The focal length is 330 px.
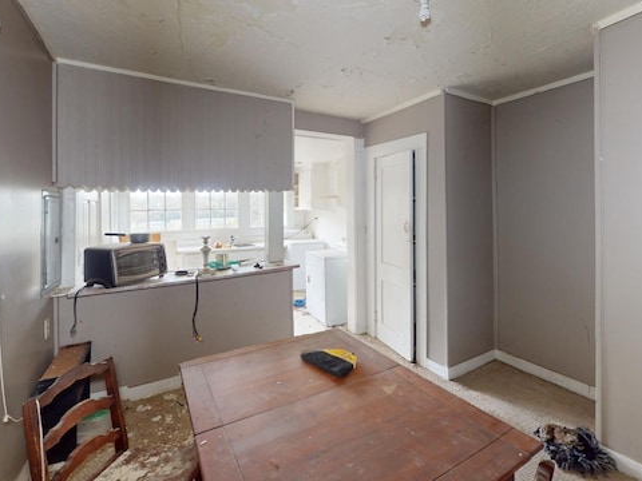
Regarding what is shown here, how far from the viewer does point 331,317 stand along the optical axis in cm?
389

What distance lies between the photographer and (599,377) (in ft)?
5.75

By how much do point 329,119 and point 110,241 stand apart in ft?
8.65

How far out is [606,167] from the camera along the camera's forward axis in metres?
1.69

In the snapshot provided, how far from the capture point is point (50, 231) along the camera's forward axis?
206 cm

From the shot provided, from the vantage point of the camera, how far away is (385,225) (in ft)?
10.7

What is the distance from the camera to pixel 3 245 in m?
1.47

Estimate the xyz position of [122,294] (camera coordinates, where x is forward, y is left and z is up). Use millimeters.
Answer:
(2378, 1403, -385)

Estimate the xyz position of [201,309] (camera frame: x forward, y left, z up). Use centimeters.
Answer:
(264, 94, -55)

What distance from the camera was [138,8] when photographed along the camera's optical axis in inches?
64.1

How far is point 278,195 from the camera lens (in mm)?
3025

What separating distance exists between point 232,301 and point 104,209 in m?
1.97

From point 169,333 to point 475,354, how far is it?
99.9 inches

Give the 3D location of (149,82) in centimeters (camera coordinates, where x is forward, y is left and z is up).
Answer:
(240, 123, 114)

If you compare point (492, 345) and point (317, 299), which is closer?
point (492, 345)

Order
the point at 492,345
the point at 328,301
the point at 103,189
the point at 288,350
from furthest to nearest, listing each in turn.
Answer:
the point at 328,301 → the point at 492,345 → the point at 103,189 → the point at 288,350

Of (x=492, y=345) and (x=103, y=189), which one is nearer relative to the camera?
(x=103, y=189)

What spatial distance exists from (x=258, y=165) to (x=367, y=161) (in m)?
1.23

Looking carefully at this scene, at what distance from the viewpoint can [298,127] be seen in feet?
10.3

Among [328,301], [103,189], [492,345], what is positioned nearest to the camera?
[103,189]

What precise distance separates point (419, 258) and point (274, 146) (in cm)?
161

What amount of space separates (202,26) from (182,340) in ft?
6.93

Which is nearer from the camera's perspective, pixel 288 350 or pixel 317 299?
pixel 288 350
